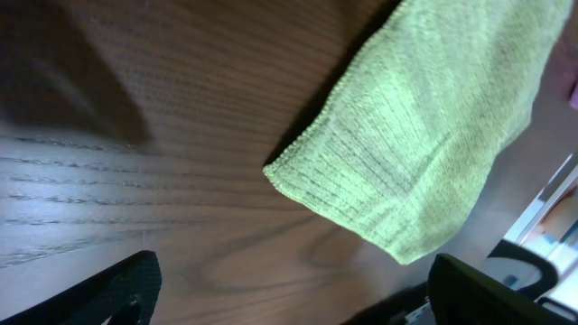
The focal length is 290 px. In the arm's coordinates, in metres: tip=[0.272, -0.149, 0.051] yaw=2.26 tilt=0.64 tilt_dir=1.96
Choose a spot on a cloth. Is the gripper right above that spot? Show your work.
Cloth: at (384, 166)
Going straight down, the gripper lands at: (209, 167)
Offset right in the image: about 0.124 m
Offset up in the image: about -0.046 m
Image right, in the arm's axes = (cos(yaw), sin(yaw)) = (cos(2.26), sin(2.26)) = (-0.636, 0.772)
Image up, in the arm's axes = (-sin(yaw), cos(yaw)) = (-0.772, -0.636)
Move = offset right * image right + offset up * image up = 0.124 * (-0.636, 0.772) + (-0.046) * (-0.772, -0.636) = (-0.043, 0.125) m
New position = tip + move = (0.272, -0.149) + (-0.043, 0.125) = (0.229, -0.024) m
Length of the move = sqrt((-0.043)^2 + 0.125^2) = 0.132 m
Lined up (within 0.02 m)? 0.132 >= 0.02, so no
